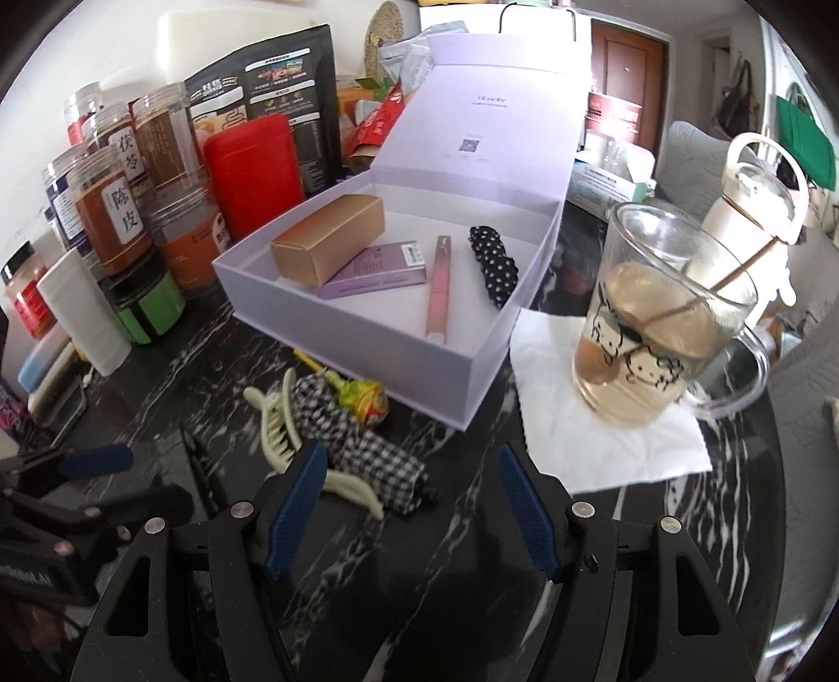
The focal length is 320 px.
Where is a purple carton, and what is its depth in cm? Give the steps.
Location: (375, 270)
Endpoints: (334, 275), (423, 260)
Apparent size = √((423 - 334)² + (275 - 260)²) = 90 px
Actual size ≈ 7.3 cm
Depth = focal length · actual size / apparent size = 320 · 7.3 / 90 = 26.0 cm
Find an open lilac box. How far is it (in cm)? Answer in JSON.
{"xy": [388, 362], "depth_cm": 17.0}
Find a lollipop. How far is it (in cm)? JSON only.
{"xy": [362, 396], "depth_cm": 16.5}
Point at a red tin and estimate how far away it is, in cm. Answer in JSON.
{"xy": [252, 179], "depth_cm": 26.2}
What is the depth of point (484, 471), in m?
0.158
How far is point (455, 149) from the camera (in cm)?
29.3
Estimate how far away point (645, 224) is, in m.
0.125
